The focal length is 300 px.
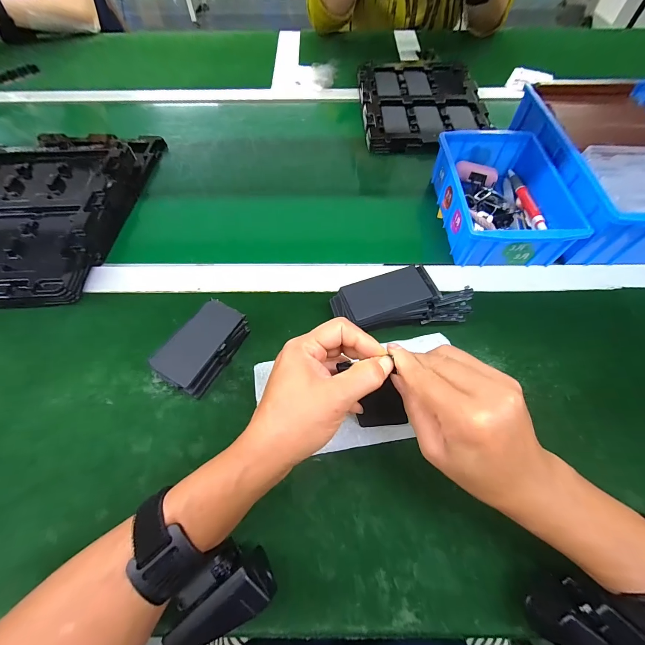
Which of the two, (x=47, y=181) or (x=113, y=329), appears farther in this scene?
(x=47, y=181)

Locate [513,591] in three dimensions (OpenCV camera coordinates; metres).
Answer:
(0.140, 0.198, 0.224)

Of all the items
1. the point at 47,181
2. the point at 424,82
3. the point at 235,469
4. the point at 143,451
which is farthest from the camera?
the point at 424,82

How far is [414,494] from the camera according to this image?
0.849 feet

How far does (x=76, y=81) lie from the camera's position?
640mm

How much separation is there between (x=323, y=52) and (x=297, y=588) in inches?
35.65

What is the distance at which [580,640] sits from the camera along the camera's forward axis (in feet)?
0.651

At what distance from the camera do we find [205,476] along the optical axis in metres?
0.198

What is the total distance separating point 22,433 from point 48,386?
0.146 ft

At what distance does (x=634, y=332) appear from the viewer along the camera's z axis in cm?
33.9

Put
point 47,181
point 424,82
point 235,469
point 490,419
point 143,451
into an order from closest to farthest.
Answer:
point 490,419 → point 235,469 → point 143,451 → point 47,181 → point 424,82

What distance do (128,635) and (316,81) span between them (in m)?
0.789

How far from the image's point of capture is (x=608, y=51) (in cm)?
68.2

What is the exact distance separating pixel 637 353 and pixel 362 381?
347mm

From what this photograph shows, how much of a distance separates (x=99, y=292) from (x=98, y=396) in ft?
0.442

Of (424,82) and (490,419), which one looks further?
(424,82)

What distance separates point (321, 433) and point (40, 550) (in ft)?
0.858

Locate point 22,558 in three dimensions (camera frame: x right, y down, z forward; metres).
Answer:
(-0.241, 0.189, 0.244)

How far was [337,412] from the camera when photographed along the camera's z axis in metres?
0.192

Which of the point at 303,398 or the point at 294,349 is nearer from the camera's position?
the point at 303,398

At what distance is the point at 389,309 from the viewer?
0.310m

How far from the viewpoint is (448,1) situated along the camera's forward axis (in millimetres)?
690

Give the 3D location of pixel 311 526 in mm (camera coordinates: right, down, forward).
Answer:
(-9, 166, 249)
